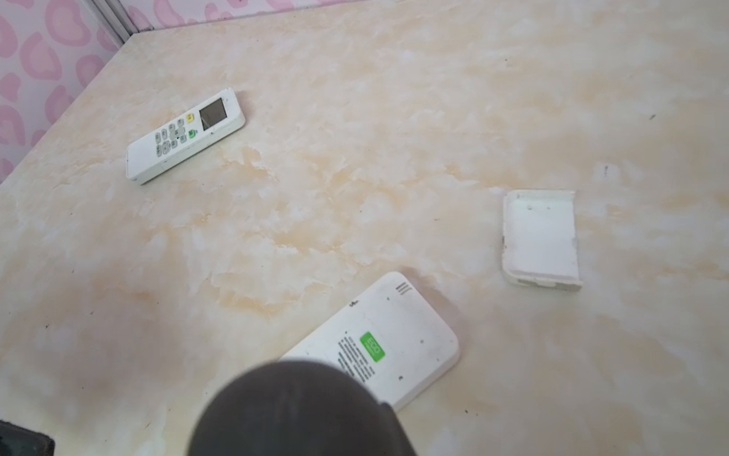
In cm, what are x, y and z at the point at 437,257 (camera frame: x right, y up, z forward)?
(4.3, -1.7, 24.1)

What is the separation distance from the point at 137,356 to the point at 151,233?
10.7 cm

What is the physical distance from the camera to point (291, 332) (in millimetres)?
234

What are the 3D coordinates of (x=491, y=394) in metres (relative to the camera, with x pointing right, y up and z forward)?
(0.060, -0.076, 0.197)

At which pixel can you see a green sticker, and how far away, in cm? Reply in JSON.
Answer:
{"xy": [371, 347], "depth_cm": 20.2}

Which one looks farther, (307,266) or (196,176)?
(196,176)

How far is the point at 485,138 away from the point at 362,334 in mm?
162

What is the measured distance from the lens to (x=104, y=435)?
0.725ft

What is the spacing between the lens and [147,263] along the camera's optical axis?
0.291 metres

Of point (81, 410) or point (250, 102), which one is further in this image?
point (250, 102)

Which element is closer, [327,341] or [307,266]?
[327,341]

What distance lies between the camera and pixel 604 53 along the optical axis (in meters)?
0.299

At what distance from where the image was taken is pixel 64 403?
0.784 ft

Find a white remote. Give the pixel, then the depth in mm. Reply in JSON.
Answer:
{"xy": [421, 337], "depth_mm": 200}

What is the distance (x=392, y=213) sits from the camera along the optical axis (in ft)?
0.868

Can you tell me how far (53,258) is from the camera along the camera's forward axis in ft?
1.055

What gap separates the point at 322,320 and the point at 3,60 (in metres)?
0.618

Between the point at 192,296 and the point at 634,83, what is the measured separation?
0.337 metres

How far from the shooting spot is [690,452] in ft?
0.575
